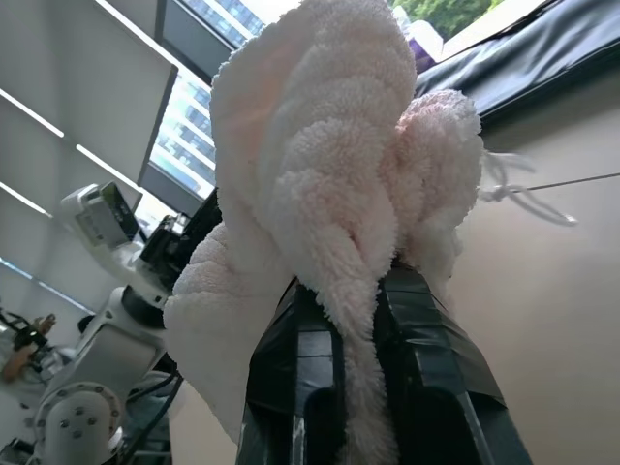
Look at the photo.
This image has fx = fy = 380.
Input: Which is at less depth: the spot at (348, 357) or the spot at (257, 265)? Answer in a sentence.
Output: The spot at (348, 357) is closer to the camera.
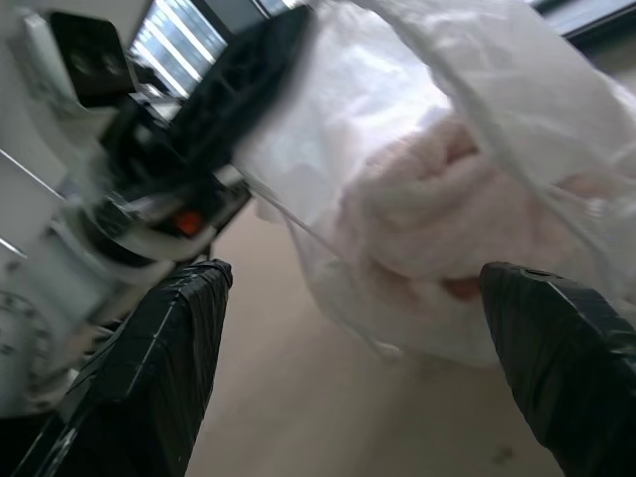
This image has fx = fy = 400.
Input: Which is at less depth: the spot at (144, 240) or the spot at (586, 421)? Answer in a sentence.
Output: The spot at (586, 421) is closer to the camera.
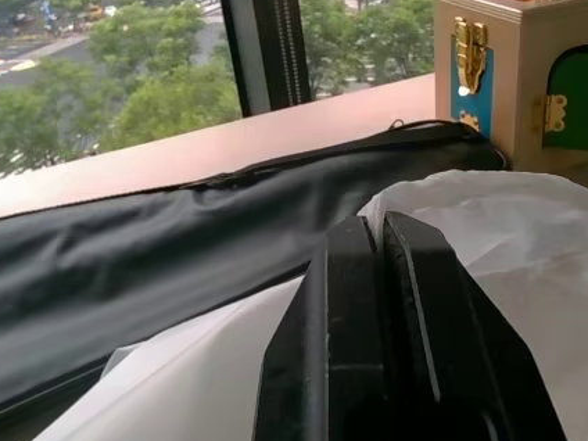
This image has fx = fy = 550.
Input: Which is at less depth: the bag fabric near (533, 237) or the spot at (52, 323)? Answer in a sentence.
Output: The bag fabric near (533, 237) is closer to the camera.
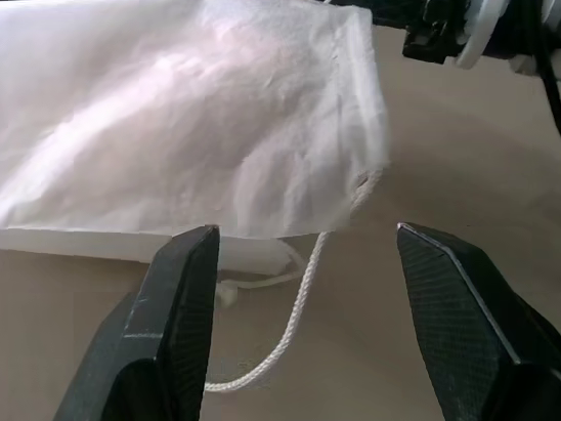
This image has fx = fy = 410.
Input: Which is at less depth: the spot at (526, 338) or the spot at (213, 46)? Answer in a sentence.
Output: The spot at (526, 338) is closer to the camera.
